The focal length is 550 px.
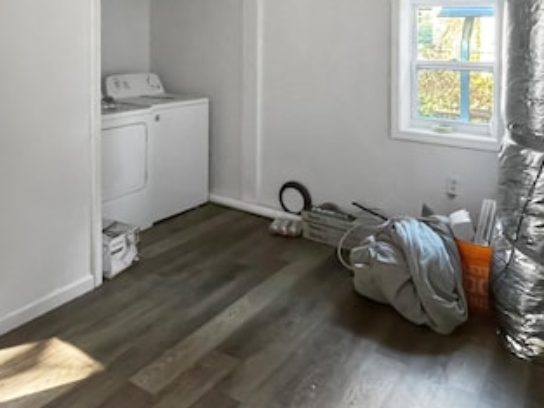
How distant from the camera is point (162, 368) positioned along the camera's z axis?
246 centimetres

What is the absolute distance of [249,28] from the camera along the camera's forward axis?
14.9 ft

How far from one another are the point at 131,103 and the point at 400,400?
122 inches

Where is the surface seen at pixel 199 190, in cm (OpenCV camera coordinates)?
(-66, -13, 488)

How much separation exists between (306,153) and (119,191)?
5.02ft

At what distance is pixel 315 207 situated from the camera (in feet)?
14.1

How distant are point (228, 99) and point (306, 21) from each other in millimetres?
977

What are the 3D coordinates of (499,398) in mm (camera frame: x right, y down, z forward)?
(931, 802, 2401)

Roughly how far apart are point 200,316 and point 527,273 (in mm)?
1605

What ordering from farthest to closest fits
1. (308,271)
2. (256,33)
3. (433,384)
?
(256,33)
(308,271)
(433,384)

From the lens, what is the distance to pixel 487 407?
2.34m

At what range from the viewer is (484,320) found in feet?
10.1

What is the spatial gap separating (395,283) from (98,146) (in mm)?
1811

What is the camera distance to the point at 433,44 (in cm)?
400

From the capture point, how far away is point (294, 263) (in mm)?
3759

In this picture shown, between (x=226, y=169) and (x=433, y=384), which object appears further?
(x=226, y=169)

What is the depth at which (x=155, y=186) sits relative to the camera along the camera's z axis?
14.3 feet

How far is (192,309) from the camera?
303cm

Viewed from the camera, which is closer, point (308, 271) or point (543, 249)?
point (543, 249)

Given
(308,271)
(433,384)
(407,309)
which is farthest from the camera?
(308,271)

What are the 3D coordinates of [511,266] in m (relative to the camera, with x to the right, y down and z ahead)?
(1.12, 0.29, 2.72)

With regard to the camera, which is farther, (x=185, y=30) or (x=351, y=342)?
(x=185, y=30)

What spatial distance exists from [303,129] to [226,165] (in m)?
0.86
